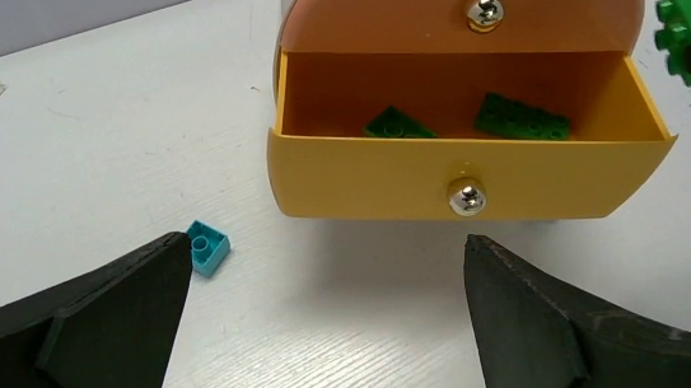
Which is nearest the camera out of the yellow drawer and the green lego located at column 503, row 117? the yellow drawer
Jaw opening for the small shiny knob located at column 467, row 197 (cm)? 1.9 centimetres
Depth reading at the small shiny knob located at column 467, row 197 (cm)? 28.2 centimetres
